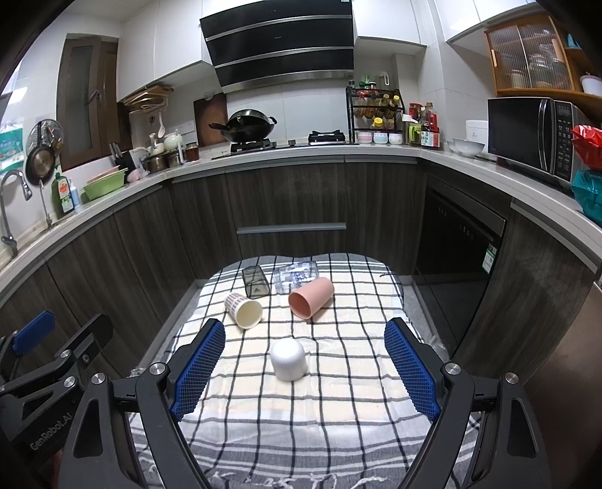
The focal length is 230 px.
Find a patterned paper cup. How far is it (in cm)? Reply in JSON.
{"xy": [243, 309], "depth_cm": 51.1}
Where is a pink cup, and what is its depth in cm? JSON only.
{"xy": [310, 297], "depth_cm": 52.4}
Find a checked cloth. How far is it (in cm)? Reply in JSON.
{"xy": [339, 399], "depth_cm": 35.7}
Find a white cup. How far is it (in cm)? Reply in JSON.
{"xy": [288, 359], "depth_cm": 37.7}
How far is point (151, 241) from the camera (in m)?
1.002
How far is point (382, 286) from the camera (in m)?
0.629
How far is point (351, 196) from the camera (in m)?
1.088
